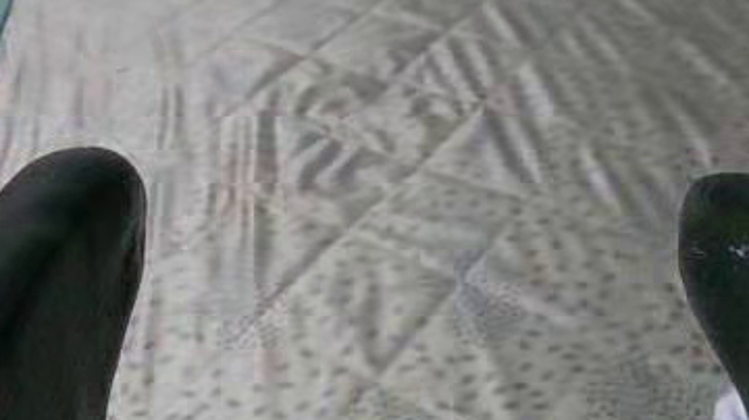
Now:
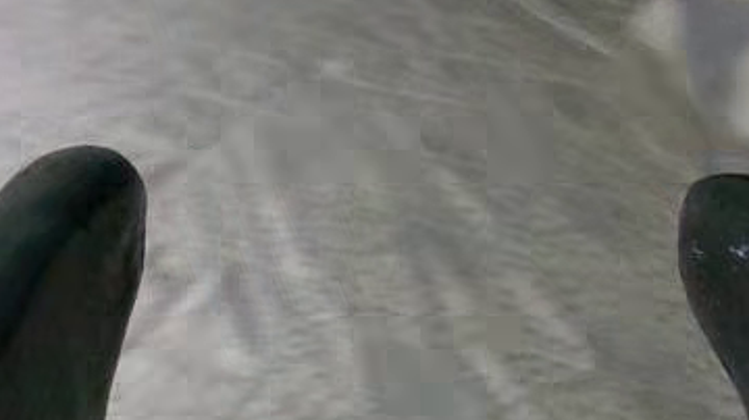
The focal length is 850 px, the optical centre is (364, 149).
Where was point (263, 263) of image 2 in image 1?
[518, 111]
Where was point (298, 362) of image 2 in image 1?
[556, 186]
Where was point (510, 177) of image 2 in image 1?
[748, 48]
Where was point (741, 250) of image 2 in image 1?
on the gripper
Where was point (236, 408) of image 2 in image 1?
[504, 216]
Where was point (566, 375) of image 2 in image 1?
out of view
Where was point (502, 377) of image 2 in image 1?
hidden
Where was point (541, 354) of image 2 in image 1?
out of view
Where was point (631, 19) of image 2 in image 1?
out of view
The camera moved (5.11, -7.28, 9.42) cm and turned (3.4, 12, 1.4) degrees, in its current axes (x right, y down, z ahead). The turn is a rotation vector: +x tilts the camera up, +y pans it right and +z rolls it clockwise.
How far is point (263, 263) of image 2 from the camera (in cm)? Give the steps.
Match in image 1: (518, 111)
Lens distortion: small
Without the rotation = (518, 111) rotated by (-3.4, -12, -1.4) degrees = (338, 160)
Shift in y = 160 - 263 = -103 px
Pixels from centre = 160 - 149 = 11 px
Depth = (focal length · move down - pixels from centre · move ahead) / shift = (850 · (-7.28) - 11 · 9.42) / (-103) = (-6188 - 103.62) / (-103) = -6291.62 / (-103) = 61.1 cm
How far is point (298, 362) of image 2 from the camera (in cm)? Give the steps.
Match in image 1: (556, 186)
Lens distortion: small
Without the rotation = (556, 186) rotated by (-3.4, -12, -1.4) degrees = (377, 233)
Shift in y = 233 - 362 = -129 px
Pixels from centre = 233 - 149 = 84 px
Depth = (focal length · move down - pixels from centre · move ahead) / shift = (850 · (-7.28) - 84 · 9.42) / (-129) = (-6188 - 791.28) / (-129) = -6979.28 / (-129) = 54.1 cm
